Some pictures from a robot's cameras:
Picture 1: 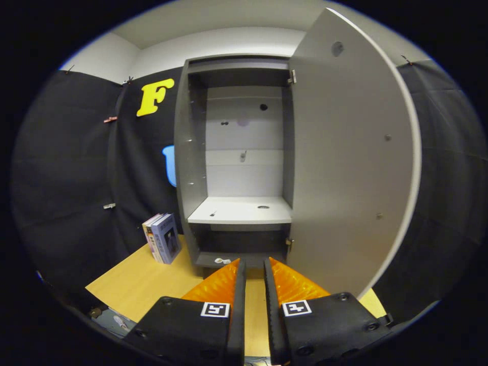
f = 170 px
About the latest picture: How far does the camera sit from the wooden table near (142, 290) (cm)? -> 41.2 cm
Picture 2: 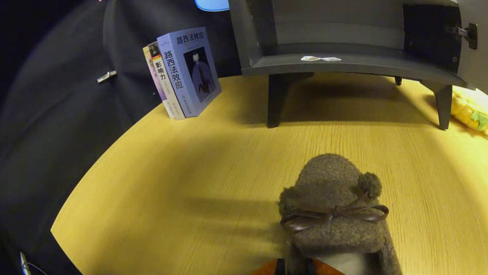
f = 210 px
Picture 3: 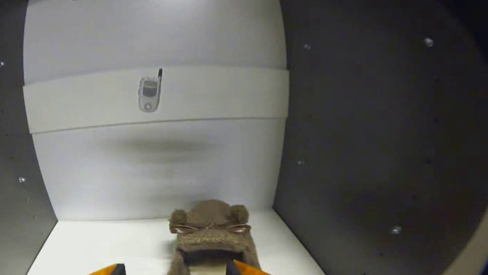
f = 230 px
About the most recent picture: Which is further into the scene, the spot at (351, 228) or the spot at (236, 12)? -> the spot at (236, 12)
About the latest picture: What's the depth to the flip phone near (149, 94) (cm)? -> 25.4 cm
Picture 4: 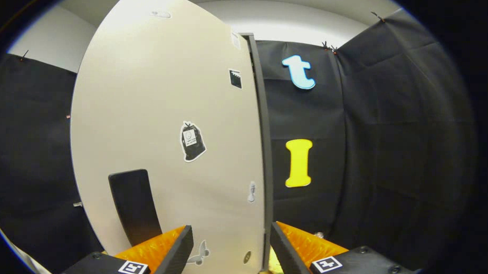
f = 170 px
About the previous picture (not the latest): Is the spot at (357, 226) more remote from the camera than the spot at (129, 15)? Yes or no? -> no
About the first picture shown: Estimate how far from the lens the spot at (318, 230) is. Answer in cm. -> 31.8 cm
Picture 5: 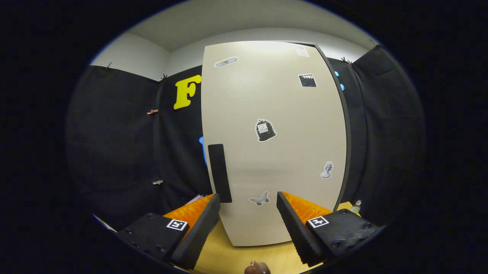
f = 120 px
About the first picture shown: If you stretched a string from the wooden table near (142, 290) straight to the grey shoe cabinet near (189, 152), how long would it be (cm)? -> 61.5 cm
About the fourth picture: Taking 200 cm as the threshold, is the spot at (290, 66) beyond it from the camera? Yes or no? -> no
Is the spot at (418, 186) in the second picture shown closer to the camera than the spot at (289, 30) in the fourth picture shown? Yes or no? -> yes
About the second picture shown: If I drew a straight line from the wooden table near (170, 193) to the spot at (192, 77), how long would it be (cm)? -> 28.1 cm
